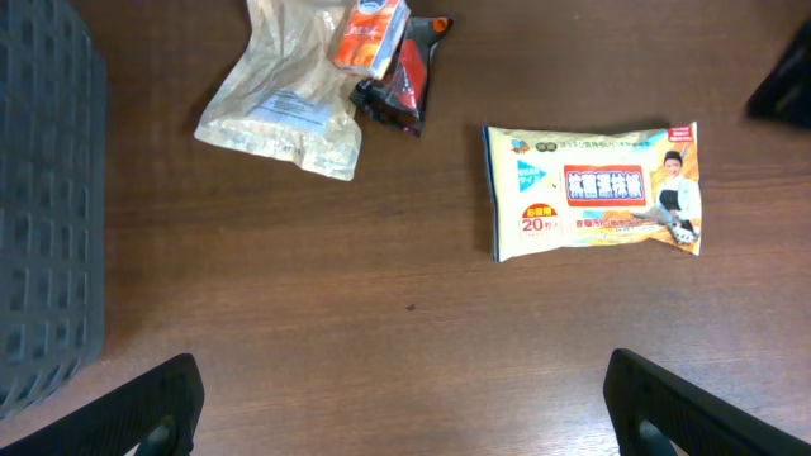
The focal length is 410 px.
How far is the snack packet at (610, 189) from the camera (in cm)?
41.6
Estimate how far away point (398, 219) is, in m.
0.412
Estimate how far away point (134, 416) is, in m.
0.072
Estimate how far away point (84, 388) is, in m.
0.365
